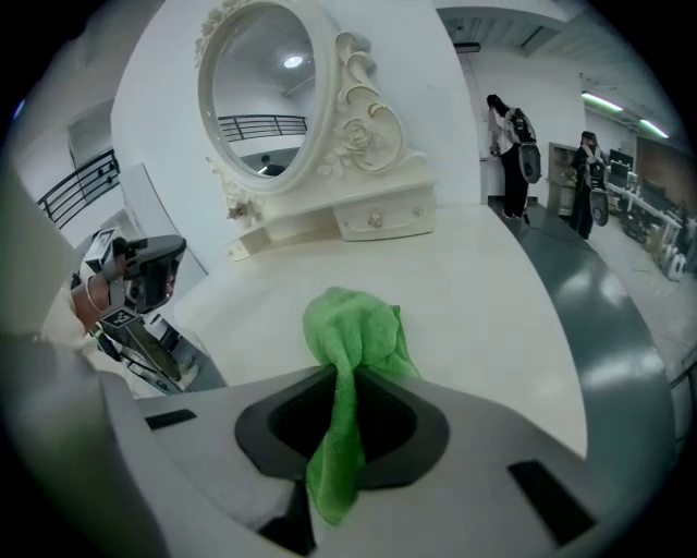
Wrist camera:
(1) In this photo, does the spot at (343,329) lie less than 0.07 m from the point the shot was taken from? Reply YES or NO.
Solution: NO
(2) In this photo, does the spot at (241,249) lie less than 1 m from the point the shot was taken from? Reply YES or NO.
Solution: YES
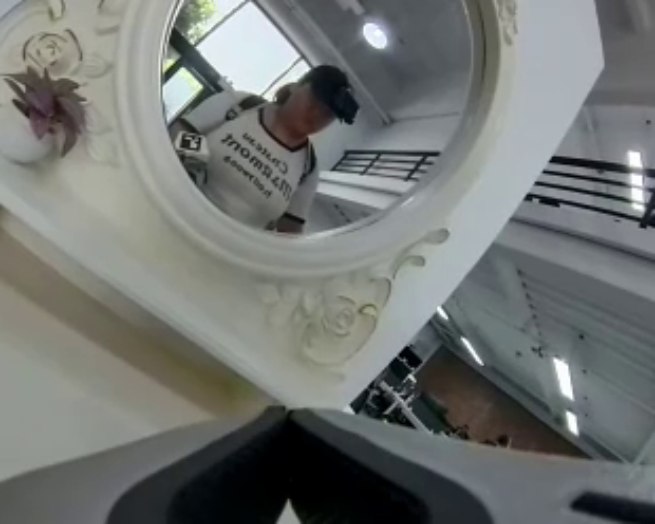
(3) In this photo, does the spot at (167,497) lie less than 0.03 m from the point the shot was taken from? Reply YES or NO.
Solution: NO
(4) In this photo, does the spot at (222,446) lie less than 0.04 m from the point the shot was taken from? Reply YES or NO.
Solution: NO
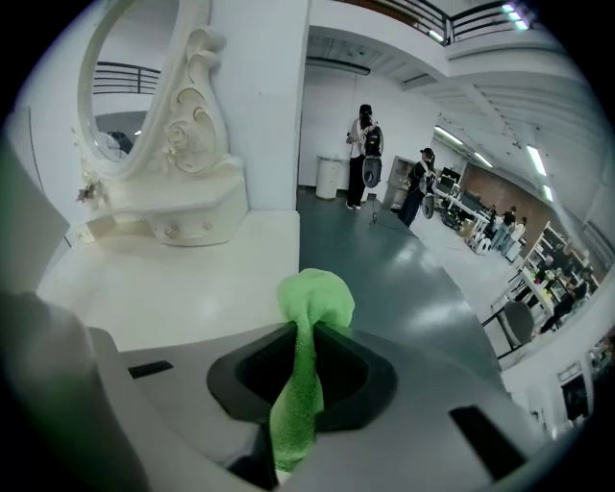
(5) In this photo, does the cloth at (312,308) lie less than 0.2 m from the point the shot was taken from? Reply YES or NO.
Solution: YES
(6) In this photo, does the spot at (426,228) lie less than 1.1 m from the point the shot was taken from? Reply YES or NO.
Solution: NO
